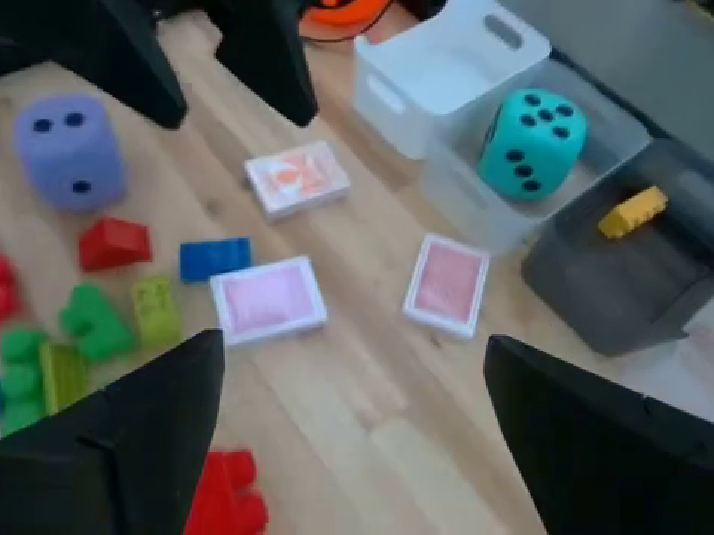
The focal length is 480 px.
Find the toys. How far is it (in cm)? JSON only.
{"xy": [156, 311], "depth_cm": 41.4}
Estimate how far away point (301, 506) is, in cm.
36.9
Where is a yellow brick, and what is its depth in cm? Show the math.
Location: (635, 211)
Opposite edges: (602, 233), (662, 193)
Apparent span = sqrt((662 - 602)**2 + (233 - 193)**2) = 72 px
Real span ~ 7.3 cm
Distance = focal length * real span / apparent span = 480 * 7.3 / 72 = 48.7 cm
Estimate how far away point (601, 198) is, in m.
0.523
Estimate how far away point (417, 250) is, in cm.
48.8
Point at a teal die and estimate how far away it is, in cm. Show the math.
Location: (534, 127)
Opposite edges: (491, 125), (573, 166)
Apparent span = sqrt((573 - 491)**2 + (166 - 125)**2) = 92 px
Real span ~ 8.7 cm
Distance = focal length * real span / apparent span = 480 * 8.7 / 92 = 45.4 cm
